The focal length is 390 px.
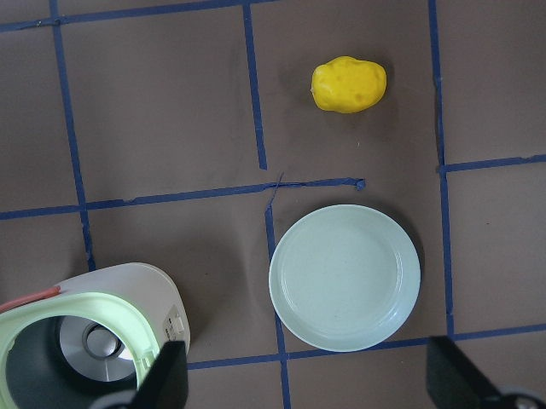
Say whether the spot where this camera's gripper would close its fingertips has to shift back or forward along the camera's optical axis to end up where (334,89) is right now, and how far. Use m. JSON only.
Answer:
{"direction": "forward", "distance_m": 0.299}

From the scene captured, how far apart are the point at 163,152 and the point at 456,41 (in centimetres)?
40.3

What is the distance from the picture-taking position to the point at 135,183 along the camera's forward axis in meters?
0.519

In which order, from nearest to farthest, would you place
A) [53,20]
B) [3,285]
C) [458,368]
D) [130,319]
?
[458,368]
[130,319]
[53,20]
[3,285]

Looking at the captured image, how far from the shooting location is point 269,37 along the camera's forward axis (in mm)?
499

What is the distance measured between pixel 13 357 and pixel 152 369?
393mm

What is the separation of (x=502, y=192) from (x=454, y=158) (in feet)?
0.266

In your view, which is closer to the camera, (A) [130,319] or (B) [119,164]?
(A) [130,319]

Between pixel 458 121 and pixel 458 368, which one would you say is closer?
pixel 458 368

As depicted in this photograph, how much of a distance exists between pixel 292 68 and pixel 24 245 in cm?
42.7

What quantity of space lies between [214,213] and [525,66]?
0.448 m

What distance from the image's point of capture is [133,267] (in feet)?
1.554

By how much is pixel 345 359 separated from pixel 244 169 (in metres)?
0.298

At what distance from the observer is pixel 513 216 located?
53.0 cm

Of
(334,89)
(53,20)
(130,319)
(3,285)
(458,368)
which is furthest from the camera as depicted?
(3,285)

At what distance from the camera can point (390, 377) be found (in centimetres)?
55.4

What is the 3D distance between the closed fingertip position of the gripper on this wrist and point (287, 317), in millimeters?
372

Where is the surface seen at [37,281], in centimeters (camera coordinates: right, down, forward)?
(-32.8, 10.9, 53.5)

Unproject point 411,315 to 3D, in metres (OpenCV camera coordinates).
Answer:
(0.184, 0.158, 0.544)

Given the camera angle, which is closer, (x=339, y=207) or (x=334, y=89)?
(x=334, y=89)

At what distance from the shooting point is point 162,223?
1.723 feet

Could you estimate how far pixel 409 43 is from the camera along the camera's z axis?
502 mm

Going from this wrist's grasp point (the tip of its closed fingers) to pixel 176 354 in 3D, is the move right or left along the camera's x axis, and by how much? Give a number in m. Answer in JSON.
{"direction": "left", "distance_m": 0.045}

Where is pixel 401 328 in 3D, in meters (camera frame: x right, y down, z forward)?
(0.171, 0.176, 0.546)

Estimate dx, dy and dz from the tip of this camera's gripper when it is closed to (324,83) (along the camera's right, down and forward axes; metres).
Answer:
(0.043, -0.199, 0.301)

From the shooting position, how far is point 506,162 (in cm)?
52.2

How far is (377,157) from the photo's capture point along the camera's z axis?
51.9 centimetres
